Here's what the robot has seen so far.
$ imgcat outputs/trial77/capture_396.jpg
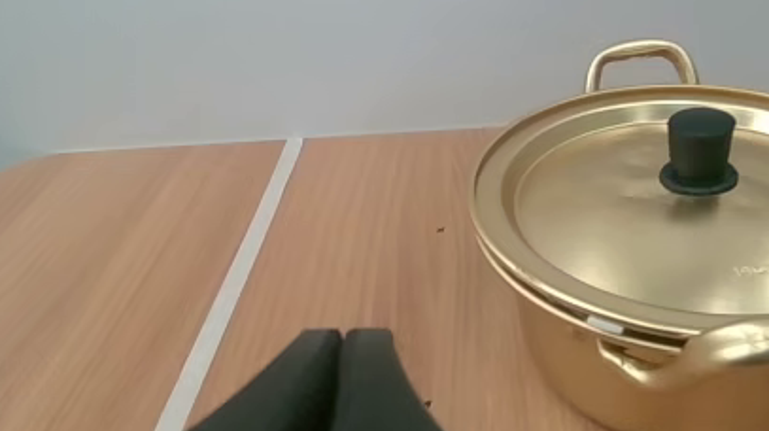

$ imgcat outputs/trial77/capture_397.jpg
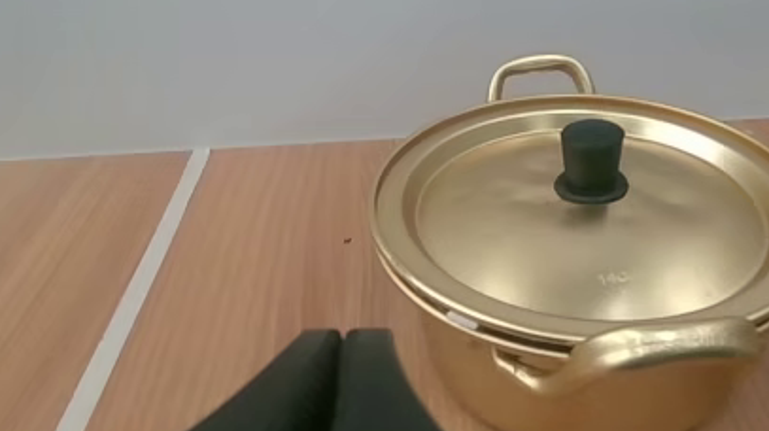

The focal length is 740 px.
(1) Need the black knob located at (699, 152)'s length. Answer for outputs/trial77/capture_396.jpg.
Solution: around 1.3 inches
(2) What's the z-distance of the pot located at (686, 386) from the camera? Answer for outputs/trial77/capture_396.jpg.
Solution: 8.4 inches.
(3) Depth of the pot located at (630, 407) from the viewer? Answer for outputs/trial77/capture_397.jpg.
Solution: Depth: 9.7 inches.
